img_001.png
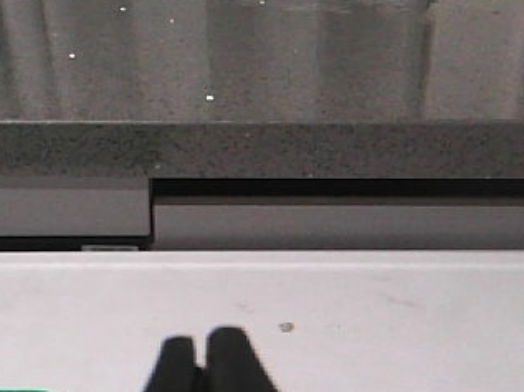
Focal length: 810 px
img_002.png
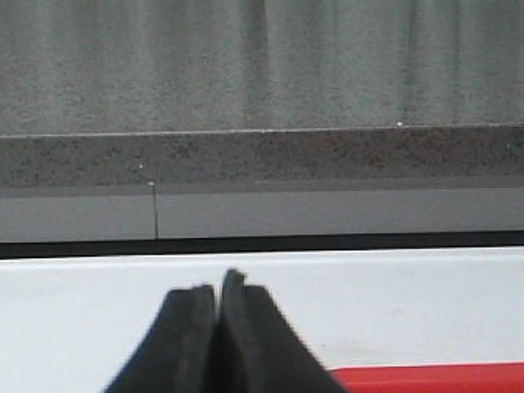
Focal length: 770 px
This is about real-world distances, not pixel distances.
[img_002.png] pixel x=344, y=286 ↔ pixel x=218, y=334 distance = 431 millimetres.
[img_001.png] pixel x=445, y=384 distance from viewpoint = 443 millimetres.
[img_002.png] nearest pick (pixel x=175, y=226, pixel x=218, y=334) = Pixel x=218, y=334.
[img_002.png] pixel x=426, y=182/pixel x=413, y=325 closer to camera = Pixel x=413, y=325.
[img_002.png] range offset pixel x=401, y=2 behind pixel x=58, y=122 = 455 millimetres.
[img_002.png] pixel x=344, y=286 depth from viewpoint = 538 millimetres.
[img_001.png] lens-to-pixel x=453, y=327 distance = 495 millimetres.
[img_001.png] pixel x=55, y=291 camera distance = 511 millimetres.
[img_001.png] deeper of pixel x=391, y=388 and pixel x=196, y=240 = Pixel x=196, y=240.
